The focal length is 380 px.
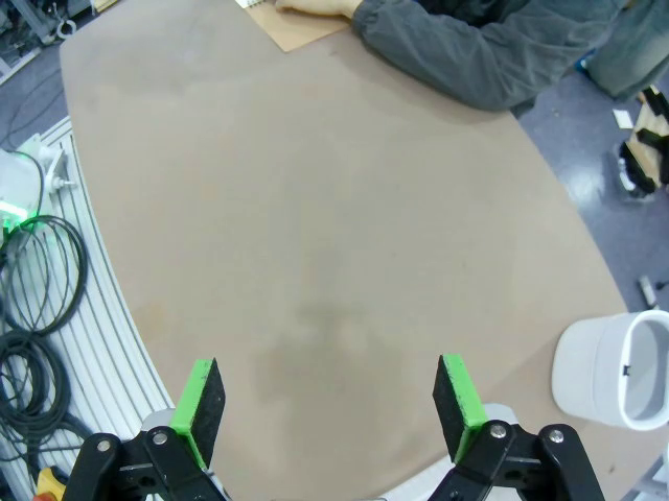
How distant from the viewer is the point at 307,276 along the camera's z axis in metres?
0.440

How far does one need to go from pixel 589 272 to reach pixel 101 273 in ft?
2.529

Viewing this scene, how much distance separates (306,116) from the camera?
1.579 ft

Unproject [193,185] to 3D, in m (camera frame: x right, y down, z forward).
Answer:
(-0.181, -0.095, 0.457)

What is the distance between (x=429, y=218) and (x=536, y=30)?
297 millimetres

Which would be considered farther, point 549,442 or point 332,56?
point 332,56

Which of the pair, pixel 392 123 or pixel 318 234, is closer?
pixel 318 234

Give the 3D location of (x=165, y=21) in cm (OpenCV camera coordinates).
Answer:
(-29.3, -41.2, 51.8)

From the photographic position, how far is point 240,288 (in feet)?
1.424

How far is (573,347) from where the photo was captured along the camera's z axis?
389 mm

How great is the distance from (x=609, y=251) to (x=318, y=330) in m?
1.597

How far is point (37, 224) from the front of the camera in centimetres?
57.4

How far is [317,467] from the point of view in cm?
39.5

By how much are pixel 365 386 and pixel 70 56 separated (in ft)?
2.431

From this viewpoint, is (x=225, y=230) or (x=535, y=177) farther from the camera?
(x=535, y=177)

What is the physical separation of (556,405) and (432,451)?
0.180m

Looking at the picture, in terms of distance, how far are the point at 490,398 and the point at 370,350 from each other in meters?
0.164

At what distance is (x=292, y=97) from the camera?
48.7cm

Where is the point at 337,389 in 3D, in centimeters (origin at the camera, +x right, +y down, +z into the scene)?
(0.2, 14.8, 41.5)

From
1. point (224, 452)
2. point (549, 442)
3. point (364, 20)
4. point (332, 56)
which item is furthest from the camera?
point (332, 56)

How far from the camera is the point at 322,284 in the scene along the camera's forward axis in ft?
1.438

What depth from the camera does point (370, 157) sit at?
0.472 meters

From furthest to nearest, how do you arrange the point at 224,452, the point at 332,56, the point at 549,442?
the point at 332,56, the point at 224,452, the point at 549,442
